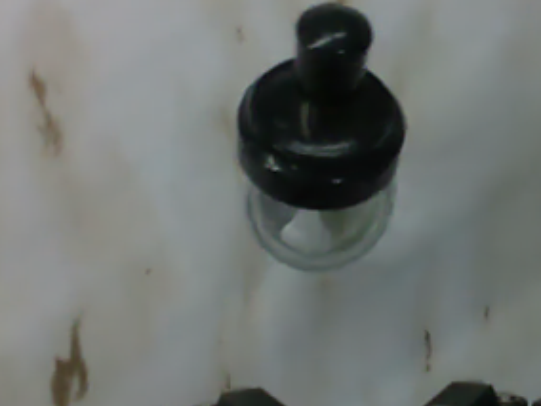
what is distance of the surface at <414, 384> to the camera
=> Depth: 44.9 centimeters.
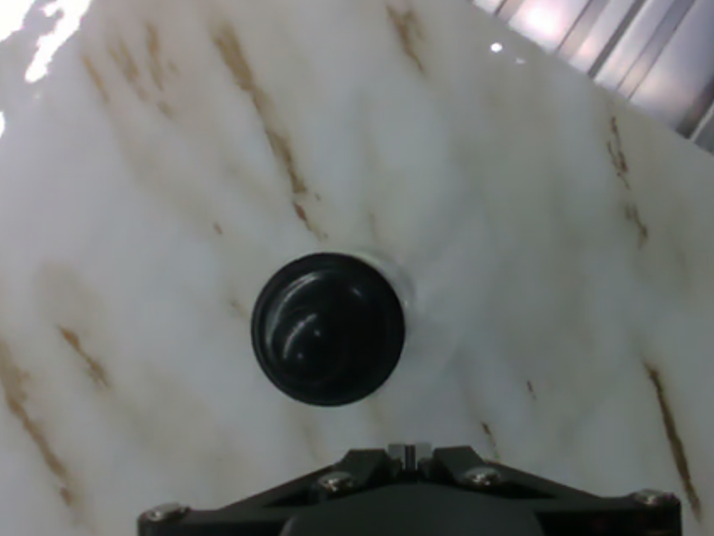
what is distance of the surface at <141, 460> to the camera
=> Depth: 44.5 centimeters.
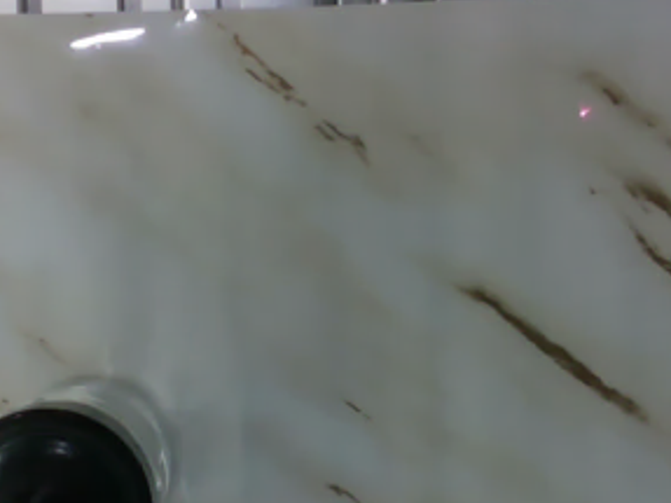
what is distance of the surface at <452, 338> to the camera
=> Depth: 43.3 centimeters.
